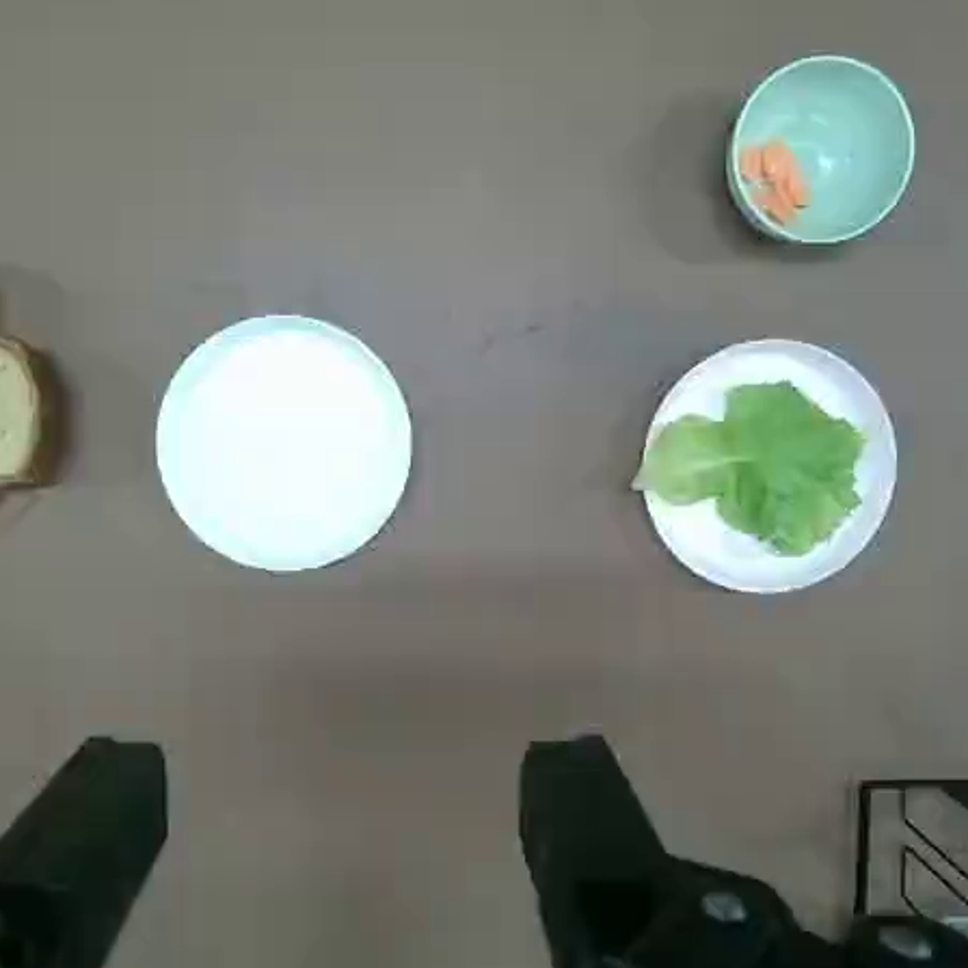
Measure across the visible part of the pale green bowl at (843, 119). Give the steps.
Physical size ≈ 12.2 cm
Opposite edges: (821, 57), (821, 243)
Size in pixels = 243 - 57 = 186 px
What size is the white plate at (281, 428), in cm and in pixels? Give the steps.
Physical size ≈ 18.5 cm
Opposite edges: (284, 316), (284, 571)
Size in pixels = 571 - 316 = 255 px
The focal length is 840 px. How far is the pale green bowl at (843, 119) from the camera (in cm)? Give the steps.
Distance = focal length · physical size / size in pixels = 840 · 12.2 / 186 = 55.1 cm
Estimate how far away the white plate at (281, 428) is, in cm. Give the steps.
Distance = focal length · physical size / size in pixels = 840 · 18.5 / 255 = 60.9 cm
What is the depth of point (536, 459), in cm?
62.2
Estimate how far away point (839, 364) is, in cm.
59.8
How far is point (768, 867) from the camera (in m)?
0.65
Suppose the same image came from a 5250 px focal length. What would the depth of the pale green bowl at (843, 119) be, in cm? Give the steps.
Distance = focal length · physical size / size in pixels = 5250 · 12.2 / 186 = 344.4 cm
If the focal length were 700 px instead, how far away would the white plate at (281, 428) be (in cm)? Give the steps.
Distance = focal length · physical size / size in pixels = 700 · 18.5 / 255 = 50.8 cm
